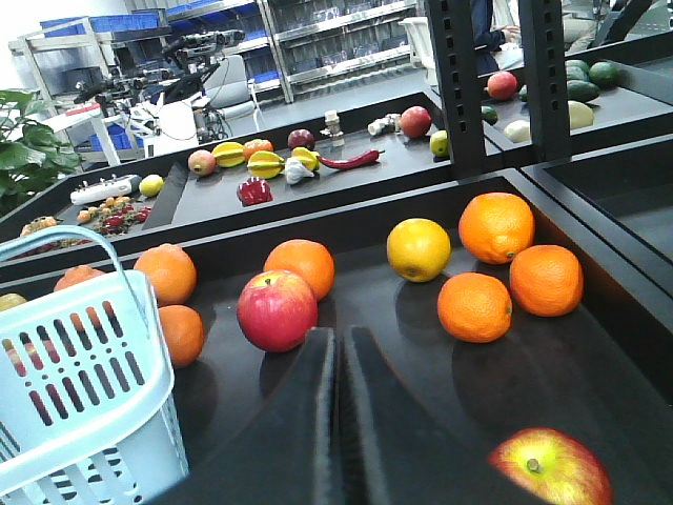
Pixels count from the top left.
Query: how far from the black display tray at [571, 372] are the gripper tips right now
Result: 43.4 cm
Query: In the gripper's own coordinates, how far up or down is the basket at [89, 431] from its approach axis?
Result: Down by 15.7 cm
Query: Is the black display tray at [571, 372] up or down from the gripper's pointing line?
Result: Down
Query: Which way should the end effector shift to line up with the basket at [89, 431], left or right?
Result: Left
